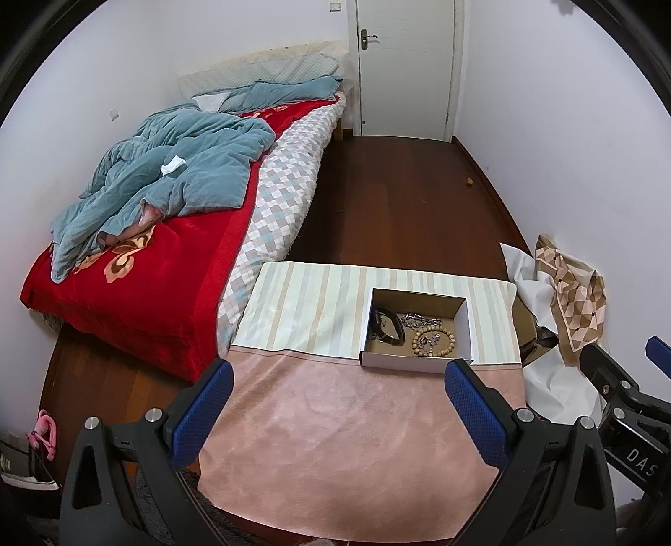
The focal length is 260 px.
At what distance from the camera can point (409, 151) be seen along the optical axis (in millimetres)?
1823

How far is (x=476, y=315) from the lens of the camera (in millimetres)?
463

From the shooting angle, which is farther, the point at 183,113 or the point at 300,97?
the point at 300,97

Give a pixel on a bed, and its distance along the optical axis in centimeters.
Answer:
[168, 261], 51.4 centimeters

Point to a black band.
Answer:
(388, 326)

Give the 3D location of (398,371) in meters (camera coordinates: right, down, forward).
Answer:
(0.103, 0.146, 0.410)

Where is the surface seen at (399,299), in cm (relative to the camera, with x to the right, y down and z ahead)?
(10.8, 2.5, 44.3)

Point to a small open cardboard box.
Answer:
(461, 329)

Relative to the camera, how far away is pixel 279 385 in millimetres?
402

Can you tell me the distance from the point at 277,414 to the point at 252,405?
46mm

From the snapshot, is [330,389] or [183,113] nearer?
[330,389]

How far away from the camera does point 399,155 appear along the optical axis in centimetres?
177.7

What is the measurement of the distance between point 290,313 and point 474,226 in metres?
1.210

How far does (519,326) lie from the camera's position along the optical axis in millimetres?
734

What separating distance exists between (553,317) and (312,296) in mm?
843

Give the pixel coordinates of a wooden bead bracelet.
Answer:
(434, 342)

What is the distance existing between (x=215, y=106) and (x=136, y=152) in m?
1.033

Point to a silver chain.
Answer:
(420, 321)

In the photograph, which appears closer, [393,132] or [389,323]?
[389,323]

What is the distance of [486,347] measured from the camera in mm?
419

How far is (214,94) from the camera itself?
1541 millimetres

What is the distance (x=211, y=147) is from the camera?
757 millimetres
